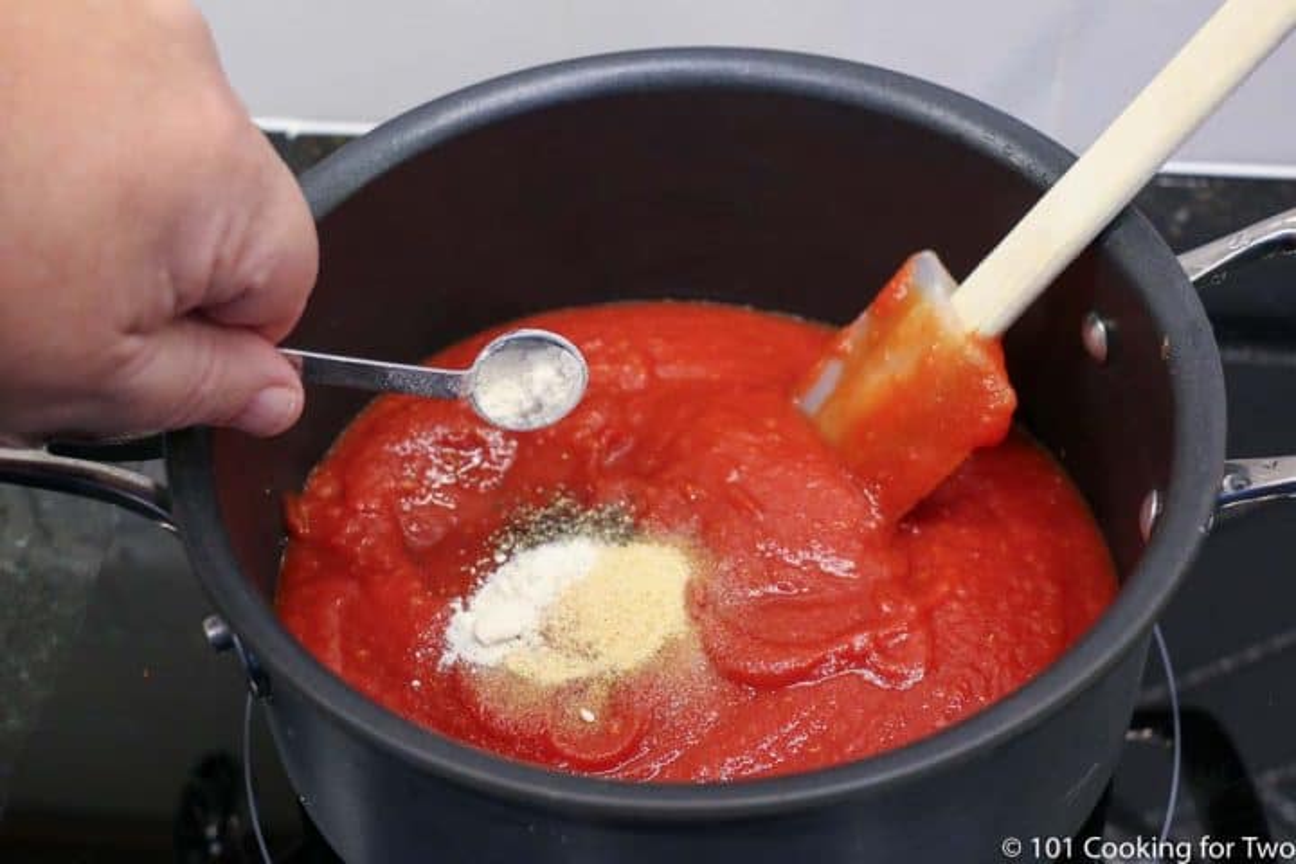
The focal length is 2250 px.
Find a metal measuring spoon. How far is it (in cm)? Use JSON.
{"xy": [492, 380], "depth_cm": 55.8}
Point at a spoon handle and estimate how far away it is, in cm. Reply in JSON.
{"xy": [377, 375], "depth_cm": 50.4}
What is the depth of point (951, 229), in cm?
57.3
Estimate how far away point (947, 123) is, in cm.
54.7
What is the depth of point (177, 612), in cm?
57.6
